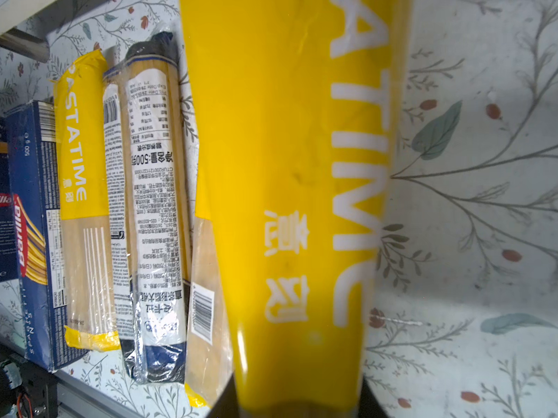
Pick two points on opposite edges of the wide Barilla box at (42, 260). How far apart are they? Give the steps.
Real size ≈ 26.8 cm
Edges: (21, 105), (58, 368)
Size in pixels = √((58 − 21)² + (368 − 105)²) = 266 px
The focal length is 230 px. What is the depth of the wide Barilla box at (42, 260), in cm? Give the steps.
Distance from the camera = focal length × real size ÷ size in pixels = 230 × 26.8 ÷ 266 = 23.2 cm
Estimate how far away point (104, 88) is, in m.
0.213
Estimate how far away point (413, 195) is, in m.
0.139
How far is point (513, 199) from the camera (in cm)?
12.1
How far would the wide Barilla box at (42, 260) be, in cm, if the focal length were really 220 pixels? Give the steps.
Distance from the camera = focal length × real size ÷ size in pixels = 220 × 26.8 ÷ 266 = 22.2 cm
